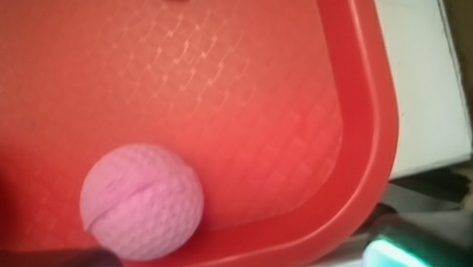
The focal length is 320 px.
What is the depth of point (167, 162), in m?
0.105
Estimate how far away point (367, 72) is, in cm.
12.9
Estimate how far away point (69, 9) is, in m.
0.130
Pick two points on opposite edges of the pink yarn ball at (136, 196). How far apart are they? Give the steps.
Physical span: about 4.0 cm
Opposite edges: (98, 161), (184, 242)
Apparent span = sqrt((184 - 98)^2 + (242 - 161)^2) = 118 px
